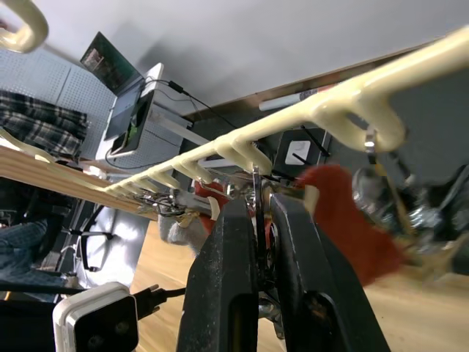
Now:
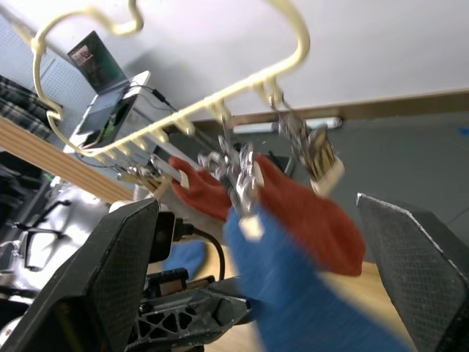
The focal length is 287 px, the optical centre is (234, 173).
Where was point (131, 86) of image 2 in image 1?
[146, 82]
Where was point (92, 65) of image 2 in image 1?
[106, 67]
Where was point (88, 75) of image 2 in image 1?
[104, 79]
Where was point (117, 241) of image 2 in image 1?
on the gripper
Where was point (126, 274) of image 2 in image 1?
on the gripper
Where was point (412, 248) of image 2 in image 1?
on the gripper
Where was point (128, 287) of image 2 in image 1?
on the gripper
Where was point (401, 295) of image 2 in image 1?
on the gripper
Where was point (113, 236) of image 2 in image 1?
on the gripper
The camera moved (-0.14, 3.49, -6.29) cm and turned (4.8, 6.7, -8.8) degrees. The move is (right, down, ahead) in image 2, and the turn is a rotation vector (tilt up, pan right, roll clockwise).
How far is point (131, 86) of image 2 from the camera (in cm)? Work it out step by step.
Match in image 1: (146, 82)
Lens distortion: small
Without the rotation = (146, 82) rotated by (-4.8, -6.7, 8.8) degrees = (124, 90)
Shift in x = 124 - 131 = -7 px, too small to triangulate
Depth: about 121.6 cm
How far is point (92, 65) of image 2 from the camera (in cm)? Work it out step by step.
Match in image 1: (106, 67)
Lens distortion: small
Without the rotation = (106, 67) rotated by (-4.8, -6.7, 8.8) degrees = (85, 67)
Shift in x = 85 - 92 = -7 px, too small to triangulate
Depth: about 132.0 cm
